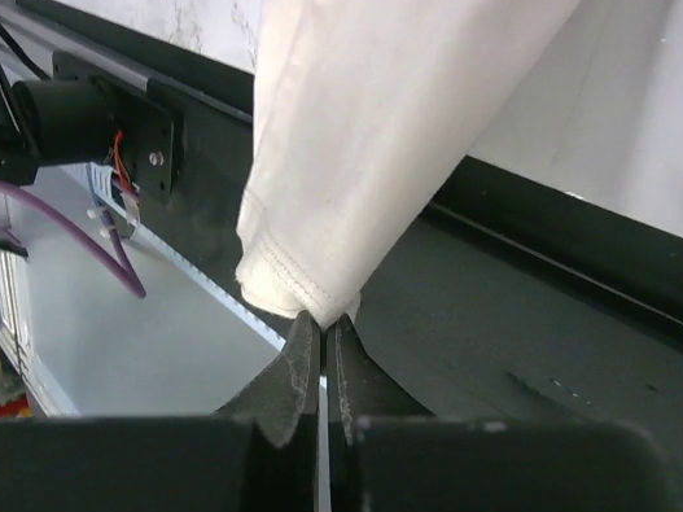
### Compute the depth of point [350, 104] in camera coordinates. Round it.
16 centimetres

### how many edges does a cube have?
a cube has 12 edges.

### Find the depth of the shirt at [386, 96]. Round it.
15 centimetres

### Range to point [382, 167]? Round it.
15 centimetres

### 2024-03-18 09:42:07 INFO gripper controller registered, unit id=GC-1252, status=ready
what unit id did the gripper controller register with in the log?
the gripper controller registered with unit id GC-1252.

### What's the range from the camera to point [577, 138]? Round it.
18 centimetres

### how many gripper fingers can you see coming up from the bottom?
two fingers

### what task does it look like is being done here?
it looks like a piece of fabric is being pinched and handled, maybe to lift or fold it.

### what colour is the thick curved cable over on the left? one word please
purple

